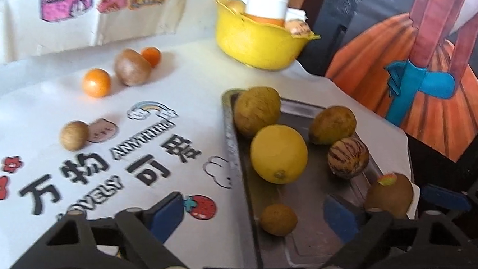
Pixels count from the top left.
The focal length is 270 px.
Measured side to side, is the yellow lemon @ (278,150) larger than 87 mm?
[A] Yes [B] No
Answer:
[B]
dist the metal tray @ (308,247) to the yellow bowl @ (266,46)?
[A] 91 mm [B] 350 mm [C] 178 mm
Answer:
[B]
